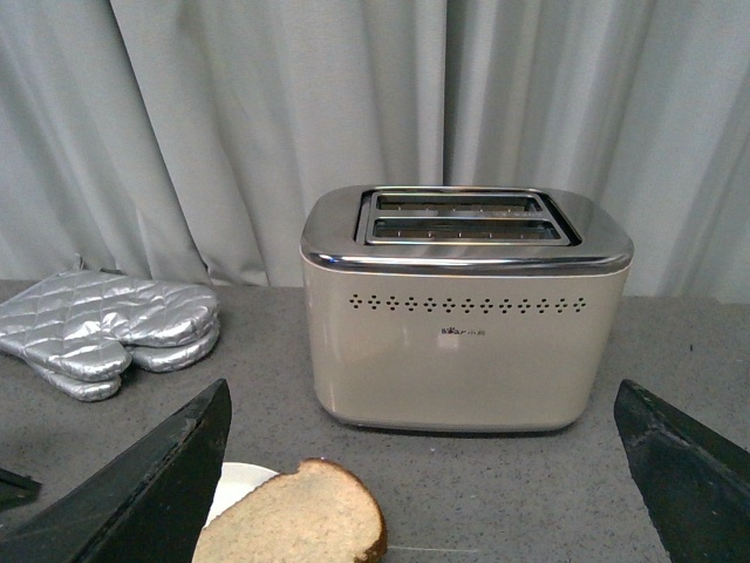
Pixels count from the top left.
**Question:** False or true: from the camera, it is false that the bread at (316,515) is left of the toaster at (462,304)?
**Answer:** False.

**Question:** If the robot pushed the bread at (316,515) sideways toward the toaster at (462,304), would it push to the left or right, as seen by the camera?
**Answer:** Right.

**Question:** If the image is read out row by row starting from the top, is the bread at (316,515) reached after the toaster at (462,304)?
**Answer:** Yes.

